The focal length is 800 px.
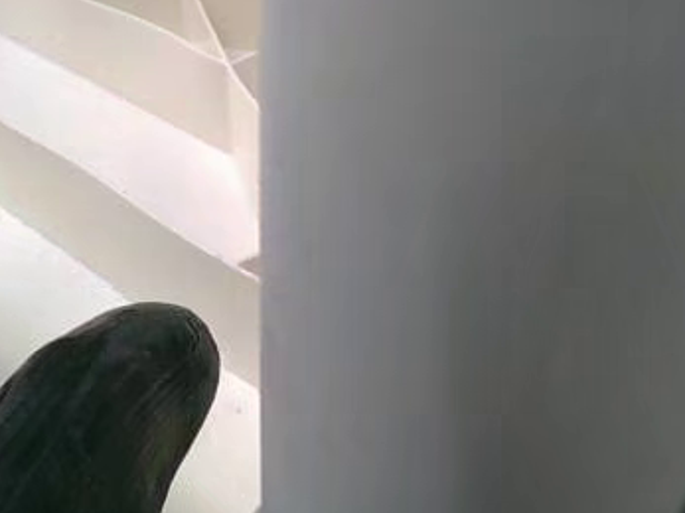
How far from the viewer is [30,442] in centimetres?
6.3

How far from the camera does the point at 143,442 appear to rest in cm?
7.6

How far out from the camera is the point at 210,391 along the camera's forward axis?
96mm

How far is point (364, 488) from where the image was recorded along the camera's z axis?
2.41 inches

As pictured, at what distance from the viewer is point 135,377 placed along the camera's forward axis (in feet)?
0.248

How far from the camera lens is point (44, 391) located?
6.7cm

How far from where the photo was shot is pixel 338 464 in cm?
6.2
